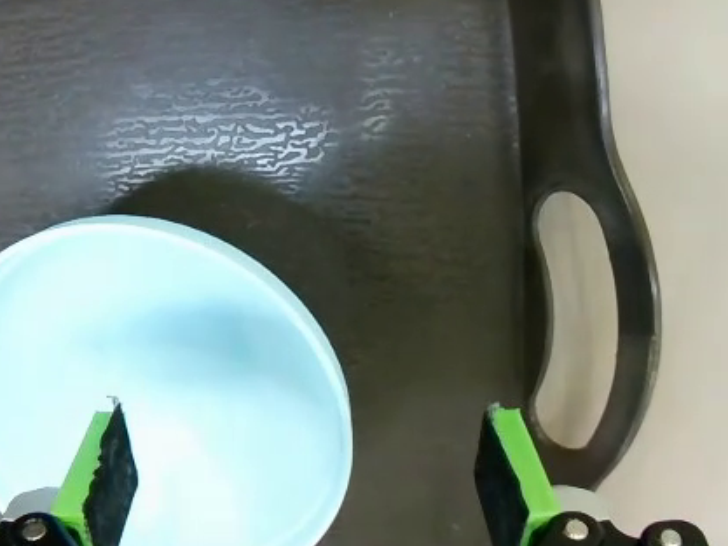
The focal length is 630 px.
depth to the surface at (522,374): 0.21 meters
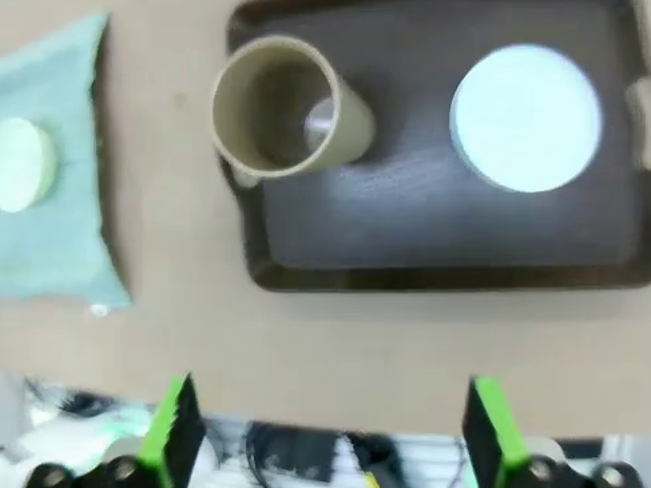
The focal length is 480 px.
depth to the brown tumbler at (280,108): 0.40 meters
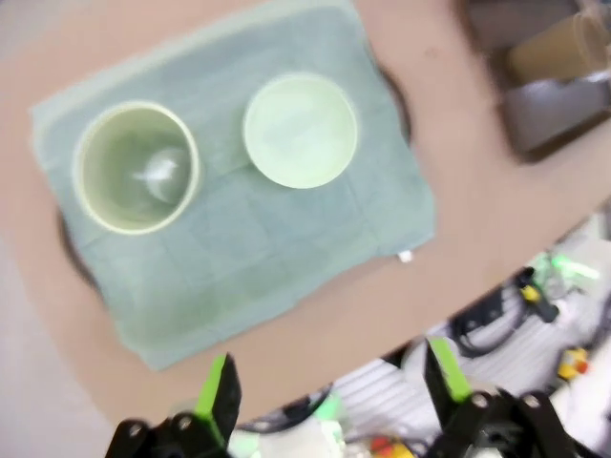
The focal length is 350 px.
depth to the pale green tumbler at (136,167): 0.34 meters
